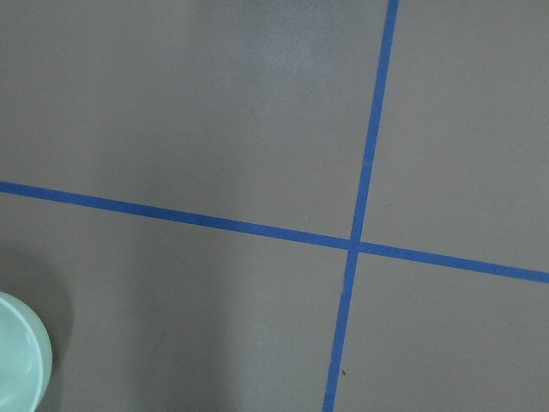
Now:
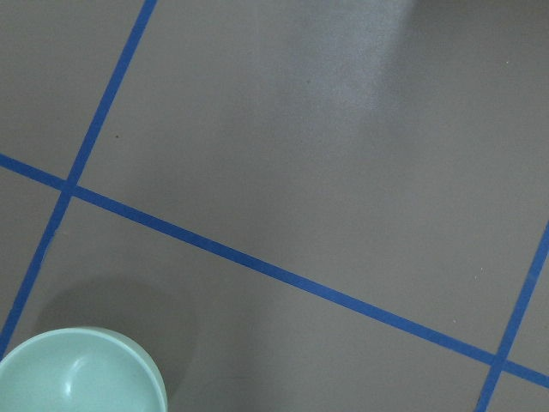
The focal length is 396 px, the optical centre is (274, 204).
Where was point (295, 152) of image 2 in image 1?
[130, 98]
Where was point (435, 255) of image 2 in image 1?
[277, 163]
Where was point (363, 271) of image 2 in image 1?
[215, 192]
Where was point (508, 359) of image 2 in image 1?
[361, 241]
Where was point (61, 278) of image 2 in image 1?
out of view
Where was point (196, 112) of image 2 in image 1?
[32, 82]
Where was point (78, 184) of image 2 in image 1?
out of view
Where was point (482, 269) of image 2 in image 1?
[321, 166]
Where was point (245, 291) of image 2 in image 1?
[112, 233]
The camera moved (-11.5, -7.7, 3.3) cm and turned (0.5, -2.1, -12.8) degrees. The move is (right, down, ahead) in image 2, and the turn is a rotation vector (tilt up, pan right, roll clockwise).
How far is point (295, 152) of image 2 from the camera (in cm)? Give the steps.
Same point in image 1: (130, 98)
Lens distortion: small
With the camera's turn undone = (130, 98) rotated by (-0.5, 2.1, 12.8) degrees = (173, 76)
Shift in x = 173 − 295 = -122 px
Pixels from centre = 173 − 274 = -101 px
Depth = (focal length × move right − pixels from centre × move ahead) / shift = (396 × (-11.5) − (-101) × 3.3) / (-122) = (-4554 − (-333.3)) / (-122) = -4220.7 / (-122) = 34.6 cm
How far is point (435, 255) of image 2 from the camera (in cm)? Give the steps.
Same point in image 1: (277, 163)
Lens distortion: small
With the camera's turn undone = (277, 163) rotated by (-0.5, 2.1, 12.8) degrees = (300, 170)
Shift in x = 300 − 435 = -135 px
Pixels from centre = 300 − 274 = 26 px
Depth = (focal length × move right − pixels from centre × move ahead) / shift = (396 × (-11.5) − 26 × 3.3) / (-135) = (-4554 − 85.8) / (-135) = -4639.8 / (-135) = 34.4 cm
